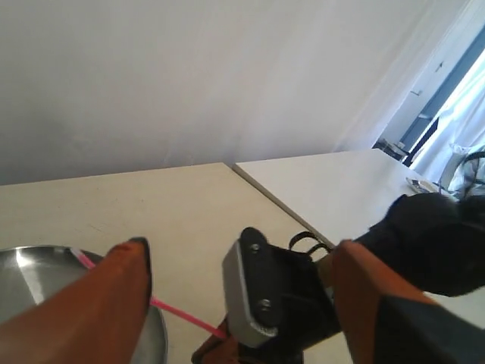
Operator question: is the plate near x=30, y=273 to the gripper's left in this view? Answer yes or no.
Yes

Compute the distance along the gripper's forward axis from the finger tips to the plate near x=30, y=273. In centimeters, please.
Approximately 28.9cm

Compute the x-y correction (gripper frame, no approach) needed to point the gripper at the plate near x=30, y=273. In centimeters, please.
Left: 26.3cm, then down: 21.8cm

